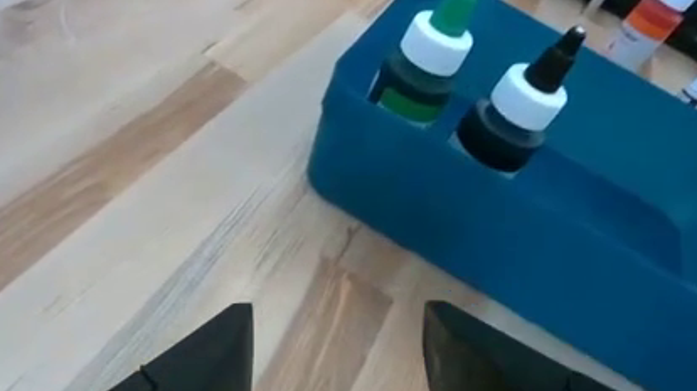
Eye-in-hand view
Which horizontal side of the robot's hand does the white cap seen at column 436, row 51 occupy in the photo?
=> right
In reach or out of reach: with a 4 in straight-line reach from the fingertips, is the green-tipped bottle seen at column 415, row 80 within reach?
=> No
